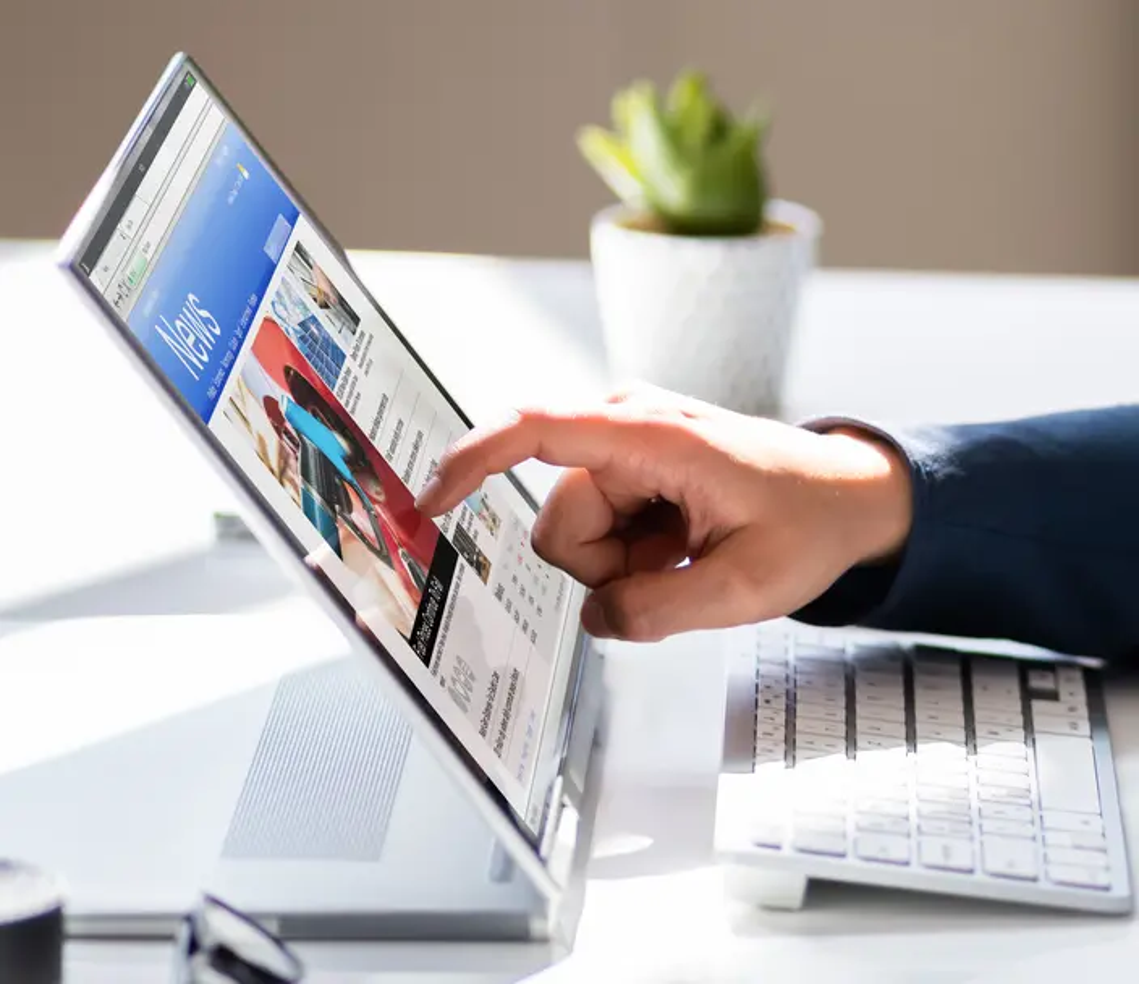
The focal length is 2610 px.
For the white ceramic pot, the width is 9.0 cm.
